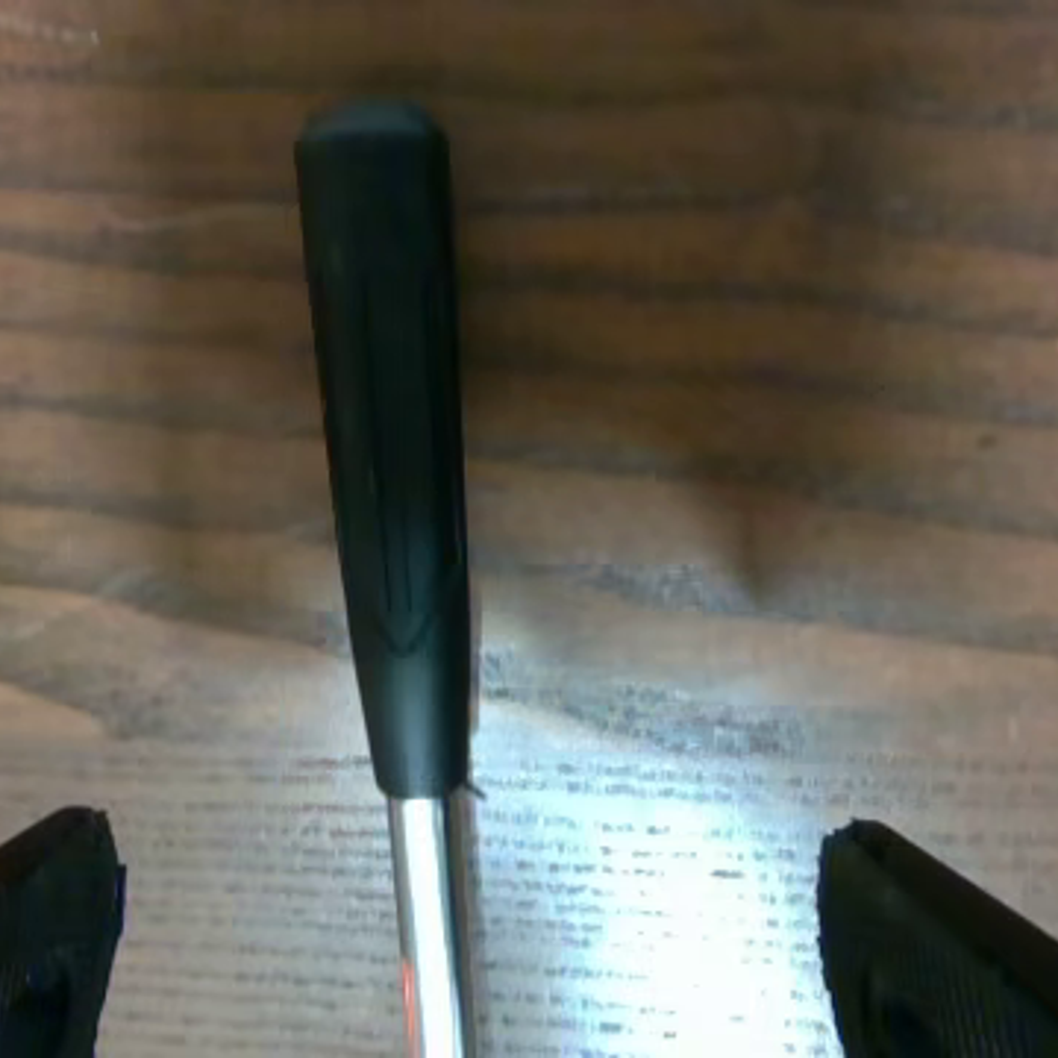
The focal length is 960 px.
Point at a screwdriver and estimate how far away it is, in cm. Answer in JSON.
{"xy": [371, 145], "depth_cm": 10.1}
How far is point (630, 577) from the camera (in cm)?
12.3
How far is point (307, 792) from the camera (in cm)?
13.4
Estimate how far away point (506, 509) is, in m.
0.122
